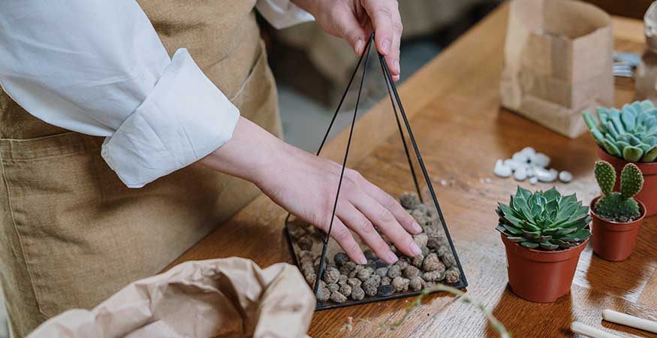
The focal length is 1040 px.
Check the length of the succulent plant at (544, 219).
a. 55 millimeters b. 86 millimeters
b
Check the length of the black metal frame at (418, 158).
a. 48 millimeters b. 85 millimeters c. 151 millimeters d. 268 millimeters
d
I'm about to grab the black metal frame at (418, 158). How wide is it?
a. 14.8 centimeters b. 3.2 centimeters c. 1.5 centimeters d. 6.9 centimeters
a
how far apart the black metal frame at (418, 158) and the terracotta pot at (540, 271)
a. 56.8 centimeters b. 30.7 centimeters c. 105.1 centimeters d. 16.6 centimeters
d
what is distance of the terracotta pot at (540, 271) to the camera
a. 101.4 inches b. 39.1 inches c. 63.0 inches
b
